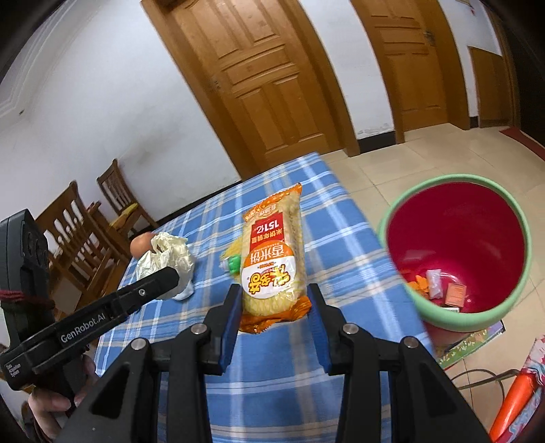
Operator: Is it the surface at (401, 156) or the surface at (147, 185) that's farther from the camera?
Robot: The surface at (147, 185).
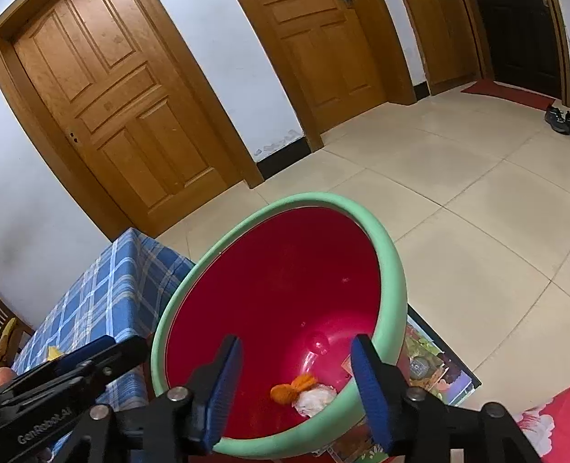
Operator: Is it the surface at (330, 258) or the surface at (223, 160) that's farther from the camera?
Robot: The surface at (223, 160).
